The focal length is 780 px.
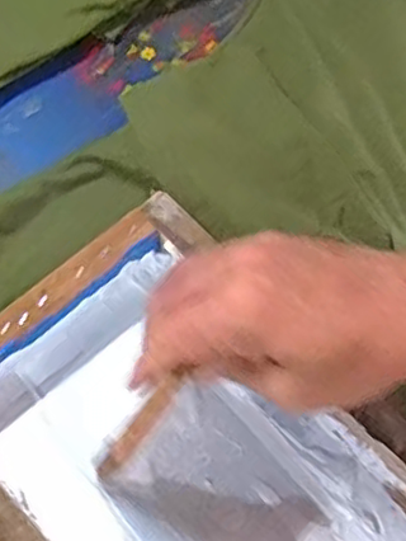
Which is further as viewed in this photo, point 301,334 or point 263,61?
point 263,61

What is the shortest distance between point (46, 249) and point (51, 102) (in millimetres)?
129

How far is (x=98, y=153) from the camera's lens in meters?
0.56

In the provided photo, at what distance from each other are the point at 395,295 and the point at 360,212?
0.19m

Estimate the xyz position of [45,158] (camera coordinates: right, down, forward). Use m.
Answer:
(-0.120, -0.085, 0.583)

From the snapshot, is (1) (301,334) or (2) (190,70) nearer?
(1) (301,334)

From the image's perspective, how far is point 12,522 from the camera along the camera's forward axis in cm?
42.9

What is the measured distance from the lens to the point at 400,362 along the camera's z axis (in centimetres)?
36.3

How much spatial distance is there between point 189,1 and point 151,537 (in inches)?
16.05

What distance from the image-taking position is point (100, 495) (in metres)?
0.47

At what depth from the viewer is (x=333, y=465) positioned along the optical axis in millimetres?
492

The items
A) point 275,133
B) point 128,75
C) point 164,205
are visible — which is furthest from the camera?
point 128,75

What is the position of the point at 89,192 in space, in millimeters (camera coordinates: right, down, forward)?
(-82, -56, 557)

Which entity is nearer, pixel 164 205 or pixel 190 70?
pixel 164 205

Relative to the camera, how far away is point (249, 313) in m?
0.36

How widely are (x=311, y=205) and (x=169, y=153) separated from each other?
10.5 centimetres

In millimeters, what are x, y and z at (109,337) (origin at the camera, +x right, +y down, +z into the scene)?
(-63, 45, 519)

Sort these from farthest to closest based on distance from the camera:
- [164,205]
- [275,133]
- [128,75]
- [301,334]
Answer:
[128,75] → [275,133] → [164,205] → [301,334]

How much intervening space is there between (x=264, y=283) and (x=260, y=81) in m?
0.26

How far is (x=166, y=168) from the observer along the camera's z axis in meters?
0.55

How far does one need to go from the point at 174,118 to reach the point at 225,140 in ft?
0.13

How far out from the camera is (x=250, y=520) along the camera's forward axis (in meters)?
0.48

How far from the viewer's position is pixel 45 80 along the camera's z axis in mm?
601
